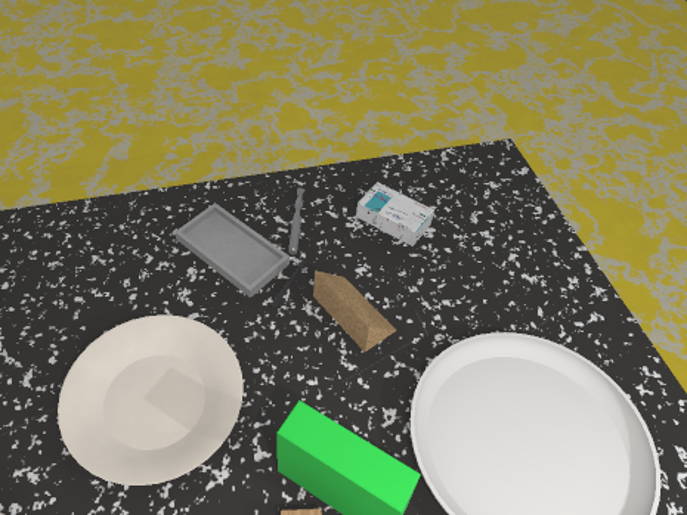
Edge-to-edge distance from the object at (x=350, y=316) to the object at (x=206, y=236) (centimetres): 5
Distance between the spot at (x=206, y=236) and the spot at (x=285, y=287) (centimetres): 12
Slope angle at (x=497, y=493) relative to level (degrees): 0
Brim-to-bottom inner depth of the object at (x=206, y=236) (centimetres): 1
